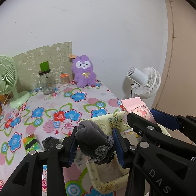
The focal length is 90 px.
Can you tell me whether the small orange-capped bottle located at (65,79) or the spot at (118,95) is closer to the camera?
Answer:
Looks like the small orange-capped bottle located at (65,79).
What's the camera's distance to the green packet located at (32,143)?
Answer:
That's 8 inches.
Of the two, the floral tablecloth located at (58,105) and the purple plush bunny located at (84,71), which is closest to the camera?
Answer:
The closer one is the floral tablecloth.
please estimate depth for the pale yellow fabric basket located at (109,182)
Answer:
That's 4 inches.
